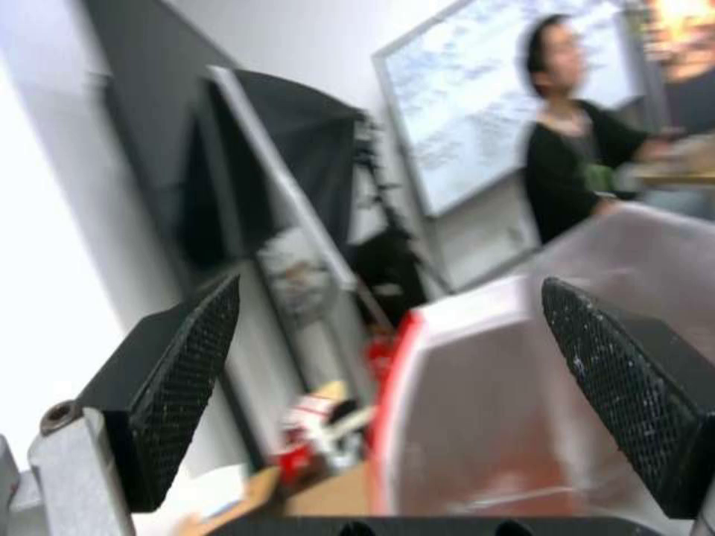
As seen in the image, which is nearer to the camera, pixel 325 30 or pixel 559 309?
pixel 559 309

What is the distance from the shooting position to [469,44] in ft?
7.490

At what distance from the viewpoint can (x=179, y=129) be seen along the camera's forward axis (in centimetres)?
94.9

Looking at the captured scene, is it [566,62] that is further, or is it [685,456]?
[566,62]

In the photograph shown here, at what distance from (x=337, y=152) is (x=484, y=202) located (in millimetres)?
1664

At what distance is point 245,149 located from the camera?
1219 mm

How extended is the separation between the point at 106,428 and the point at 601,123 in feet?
6.574

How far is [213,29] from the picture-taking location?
2.359 meters

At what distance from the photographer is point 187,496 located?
0.733m

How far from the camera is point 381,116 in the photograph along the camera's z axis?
2415 mm

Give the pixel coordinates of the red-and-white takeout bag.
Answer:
(477, 403)

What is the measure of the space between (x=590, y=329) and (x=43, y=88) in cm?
105.3

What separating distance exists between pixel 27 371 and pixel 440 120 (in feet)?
7.240

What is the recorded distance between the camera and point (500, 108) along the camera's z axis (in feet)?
7.684

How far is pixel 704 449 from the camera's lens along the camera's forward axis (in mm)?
67

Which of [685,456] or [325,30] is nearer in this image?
[685,456]

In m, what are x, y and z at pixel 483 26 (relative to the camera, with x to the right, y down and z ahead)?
(0.802, -1.146, 2.268)

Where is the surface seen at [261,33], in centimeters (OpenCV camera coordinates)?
(-63.0, -115.2, 235.9)
